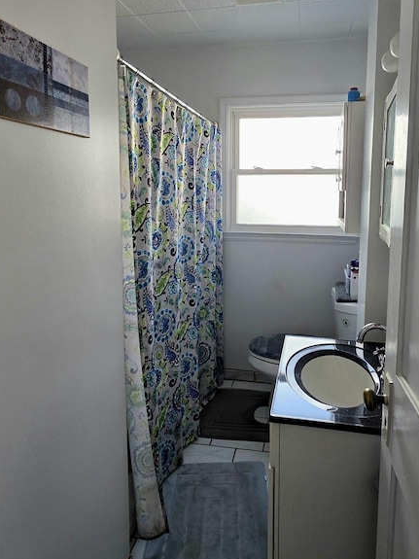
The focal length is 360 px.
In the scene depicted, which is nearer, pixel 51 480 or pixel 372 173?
pixel 51 480

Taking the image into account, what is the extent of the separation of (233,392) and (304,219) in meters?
1.40

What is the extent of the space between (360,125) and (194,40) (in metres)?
1.44

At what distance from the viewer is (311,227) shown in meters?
2.68

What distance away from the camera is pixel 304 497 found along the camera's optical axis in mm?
1212

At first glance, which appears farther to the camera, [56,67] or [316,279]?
[316,279]

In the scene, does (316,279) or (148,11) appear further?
(316,279)

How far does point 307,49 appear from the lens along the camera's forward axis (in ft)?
7.61

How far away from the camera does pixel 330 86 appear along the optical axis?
7.70 feet

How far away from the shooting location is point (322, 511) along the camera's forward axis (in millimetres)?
1204

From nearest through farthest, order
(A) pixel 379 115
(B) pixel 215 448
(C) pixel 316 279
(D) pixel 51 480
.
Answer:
(D) pixel 51 480
(A) pixel 379 115
(B) pixel 215 448
(C) pixel 316 279

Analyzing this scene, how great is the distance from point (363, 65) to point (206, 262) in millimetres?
1759

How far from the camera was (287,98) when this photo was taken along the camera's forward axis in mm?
2453

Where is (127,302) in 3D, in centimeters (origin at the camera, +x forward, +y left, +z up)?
(146, 31, -8)

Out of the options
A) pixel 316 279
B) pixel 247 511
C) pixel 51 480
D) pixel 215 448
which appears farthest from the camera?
pixel 316 279

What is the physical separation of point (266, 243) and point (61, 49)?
205 centimetres

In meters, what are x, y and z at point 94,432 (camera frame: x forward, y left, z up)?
(1.30, 0.36, -0.48)

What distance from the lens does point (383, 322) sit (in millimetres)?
1708

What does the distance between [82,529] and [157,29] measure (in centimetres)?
259

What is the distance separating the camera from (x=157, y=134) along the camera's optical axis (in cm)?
167

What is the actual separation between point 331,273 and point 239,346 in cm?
93

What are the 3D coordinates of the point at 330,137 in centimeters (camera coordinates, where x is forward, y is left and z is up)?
(254, -91, 107)

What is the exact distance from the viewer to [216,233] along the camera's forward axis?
105 inches
